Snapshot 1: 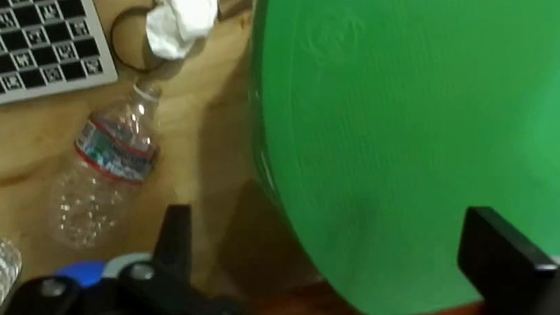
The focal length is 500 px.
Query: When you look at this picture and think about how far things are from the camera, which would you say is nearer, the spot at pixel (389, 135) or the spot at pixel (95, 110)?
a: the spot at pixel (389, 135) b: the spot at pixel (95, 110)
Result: a
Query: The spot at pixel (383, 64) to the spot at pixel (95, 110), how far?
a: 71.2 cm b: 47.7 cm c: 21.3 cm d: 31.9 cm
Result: d
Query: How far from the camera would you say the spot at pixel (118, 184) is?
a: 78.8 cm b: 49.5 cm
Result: b
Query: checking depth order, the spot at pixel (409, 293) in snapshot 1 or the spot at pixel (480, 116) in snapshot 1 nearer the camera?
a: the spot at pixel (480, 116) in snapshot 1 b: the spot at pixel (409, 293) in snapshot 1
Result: a
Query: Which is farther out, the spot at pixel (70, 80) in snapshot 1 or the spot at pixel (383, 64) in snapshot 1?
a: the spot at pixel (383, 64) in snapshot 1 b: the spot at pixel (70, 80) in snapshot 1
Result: b
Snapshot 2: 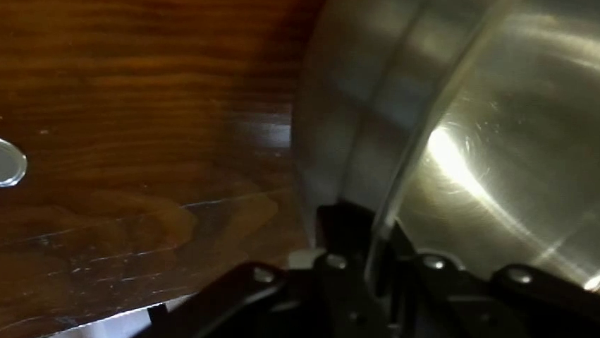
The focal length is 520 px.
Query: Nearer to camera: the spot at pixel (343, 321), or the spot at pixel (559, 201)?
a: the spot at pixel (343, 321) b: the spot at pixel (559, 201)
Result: a
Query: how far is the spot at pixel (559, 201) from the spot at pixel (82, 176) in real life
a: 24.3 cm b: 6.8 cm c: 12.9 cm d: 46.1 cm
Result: a
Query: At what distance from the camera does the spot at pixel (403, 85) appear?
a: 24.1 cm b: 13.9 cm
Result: b
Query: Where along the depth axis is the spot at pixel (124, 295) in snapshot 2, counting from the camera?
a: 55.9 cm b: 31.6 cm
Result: b
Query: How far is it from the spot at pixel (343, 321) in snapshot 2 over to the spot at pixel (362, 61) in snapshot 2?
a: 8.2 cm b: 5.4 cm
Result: a
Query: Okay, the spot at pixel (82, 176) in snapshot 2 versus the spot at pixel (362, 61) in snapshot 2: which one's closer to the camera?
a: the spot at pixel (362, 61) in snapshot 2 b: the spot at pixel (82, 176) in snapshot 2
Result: a
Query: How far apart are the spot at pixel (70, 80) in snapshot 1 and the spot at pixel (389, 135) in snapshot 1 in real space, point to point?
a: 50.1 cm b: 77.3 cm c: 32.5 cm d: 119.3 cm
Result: c
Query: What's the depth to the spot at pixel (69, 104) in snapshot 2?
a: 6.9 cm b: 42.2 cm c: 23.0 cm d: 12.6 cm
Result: c
